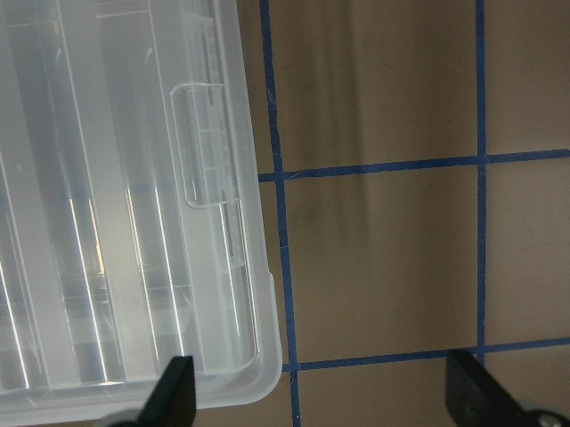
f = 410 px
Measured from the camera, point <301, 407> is 20.9 inches away.
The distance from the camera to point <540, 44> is 18.4 inches.
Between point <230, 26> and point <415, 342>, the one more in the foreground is point <230, 26>.
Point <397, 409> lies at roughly 21.1 inches from the camera.
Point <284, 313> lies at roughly 20.1 inches from the camera.
